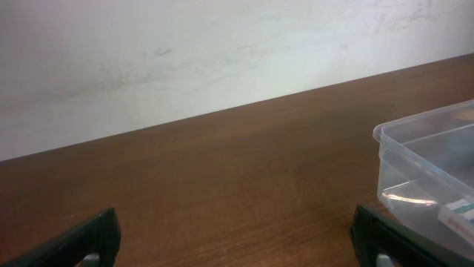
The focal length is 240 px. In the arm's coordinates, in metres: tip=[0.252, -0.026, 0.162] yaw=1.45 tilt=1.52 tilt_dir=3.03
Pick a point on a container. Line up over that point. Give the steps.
Container: pixel (426, 139)
Spot straight below the gripper: below the picture
Gap right in the picture ≈ 0.214 m
Gap up in the picture ≈ 0.182 m
Picture right, in the arm's axes = (cos(yaw), sin(yaw)) = (cos(1.45), sin(1.45)) = (0.121, 0.993)
Picture up, in the arm's axes = (-sin(yaw), cos(yaw)) = (-0.993, 0.121)
Move = gap right · picture right + gap up · picture up = 0.214 · (0.121, 0.993) + 0.182 · (-0.993, 0.121) = (-0.155, 0.235) m
Goal = tip + move = (0.252, -0.026) + (-0.155, 0.235) = (0.097, 0.209) m
Distance to move = √((-0.155)² + 0.235²) = 0.282 m
Lined up already (within 0.02 m)? 0.282 ≥ 0.02, so no
